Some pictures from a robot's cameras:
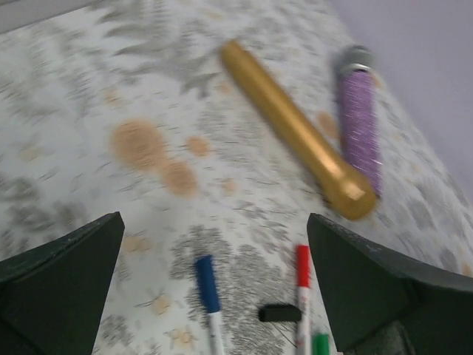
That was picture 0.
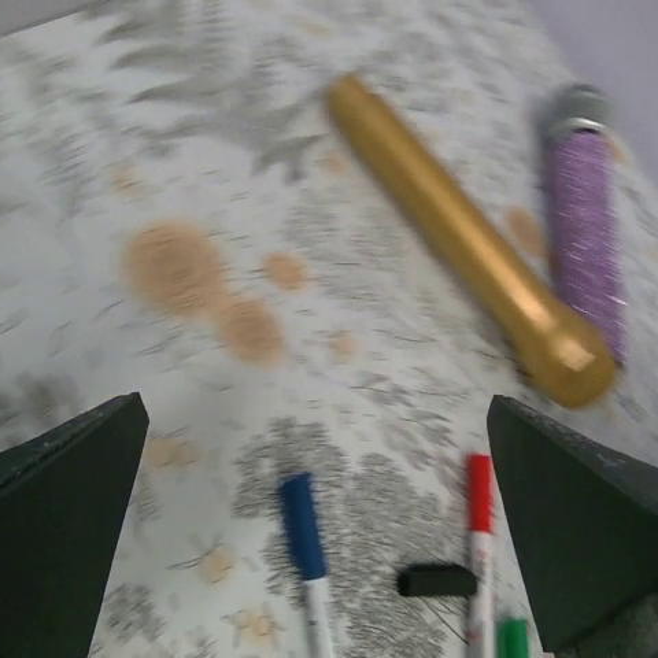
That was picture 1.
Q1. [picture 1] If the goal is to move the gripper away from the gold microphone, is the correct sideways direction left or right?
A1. left

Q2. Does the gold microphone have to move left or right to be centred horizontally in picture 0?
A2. left

